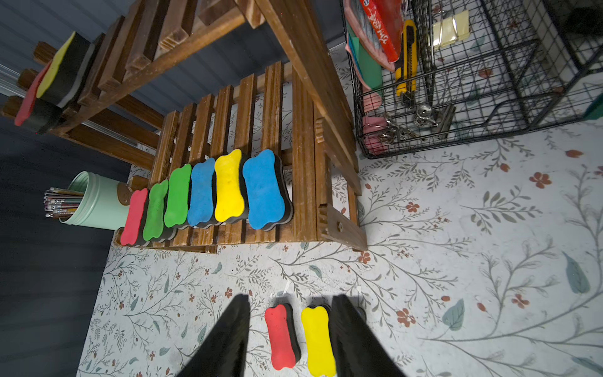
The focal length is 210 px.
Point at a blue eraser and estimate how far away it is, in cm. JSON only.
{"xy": [271, 207], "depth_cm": 19.2}
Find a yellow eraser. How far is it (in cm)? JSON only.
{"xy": [231, 206], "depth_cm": 21.4}
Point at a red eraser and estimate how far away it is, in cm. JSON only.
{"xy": [279, 314], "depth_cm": 30.6}
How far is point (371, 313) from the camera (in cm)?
27.5
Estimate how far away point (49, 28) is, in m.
0.426
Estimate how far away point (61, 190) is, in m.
0.431
